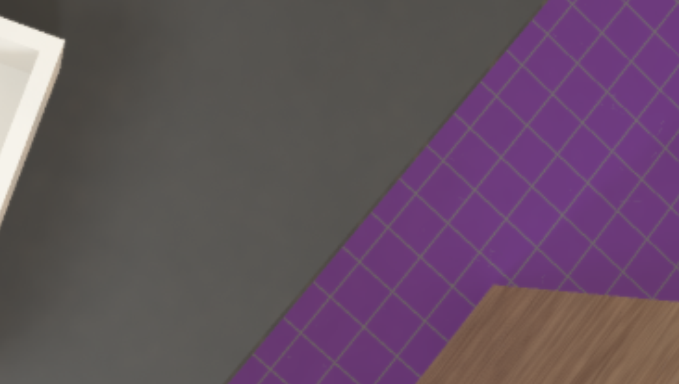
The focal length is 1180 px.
1. What's the distance from my viewpoint to pixel (123, 221) in centimetres?
~44.9 cm
2. Under 20 cm from the camera, pixel (333, 21)? Yes or no?
no
3. What is the depth value of pixel (253, 295) in centimetres?
~46.0 cm
4. Quick one: depth of pixel (128, 164) in centimetres?
~45.0 cm
5. Tell me the distance from the camera to pixel (112, 373). [centimetres]
~44.6 cm
